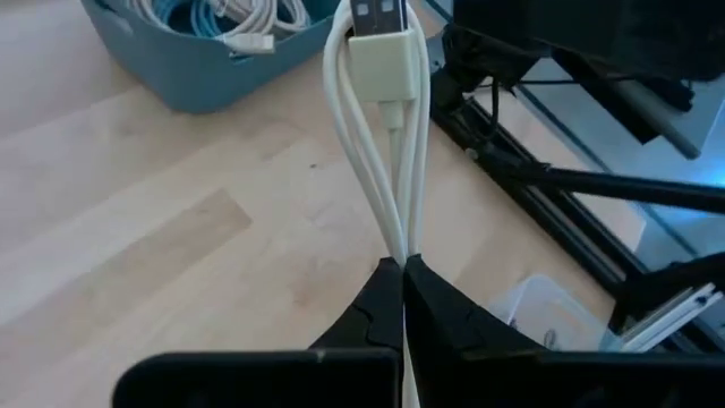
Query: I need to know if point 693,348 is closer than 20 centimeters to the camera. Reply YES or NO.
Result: NO
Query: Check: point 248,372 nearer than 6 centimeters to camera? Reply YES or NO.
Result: YES
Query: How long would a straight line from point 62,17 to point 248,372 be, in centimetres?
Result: 51.3 centimeters
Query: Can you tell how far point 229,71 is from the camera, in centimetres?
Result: It's about 34.0 centimeters away.
